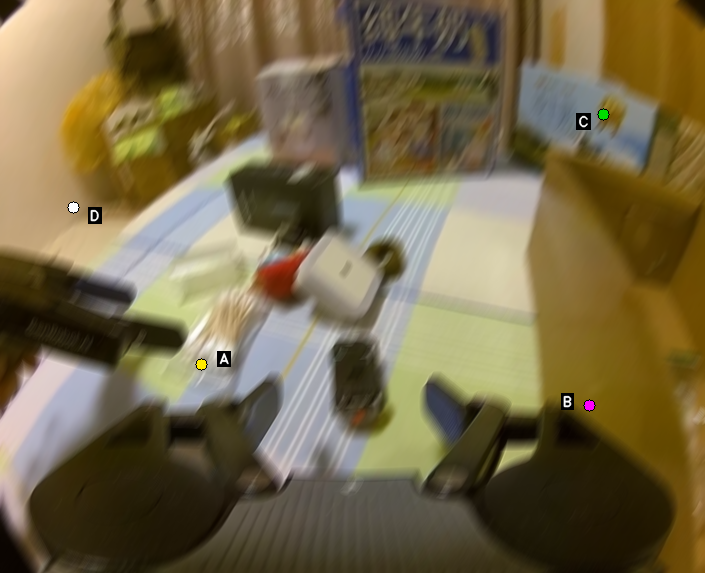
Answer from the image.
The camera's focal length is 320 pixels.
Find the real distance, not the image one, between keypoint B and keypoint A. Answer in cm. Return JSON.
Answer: {"estimate_cm": 26.5}
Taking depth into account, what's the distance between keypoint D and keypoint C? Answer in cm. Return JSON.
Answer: {"estimate_cm": 197.2}
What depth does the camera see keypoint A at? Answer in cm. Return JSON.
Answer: {"estimate_cm": 24.5}
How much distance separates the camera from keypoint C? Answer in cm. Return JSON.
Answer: {"estimate_cm": 30.6}
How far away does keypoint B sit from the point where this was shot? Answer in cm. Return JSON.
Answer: {"estimate_cm": 12.3}
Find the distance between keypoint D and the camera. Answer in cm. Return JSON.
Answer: {"estimate_cm": 117.8}
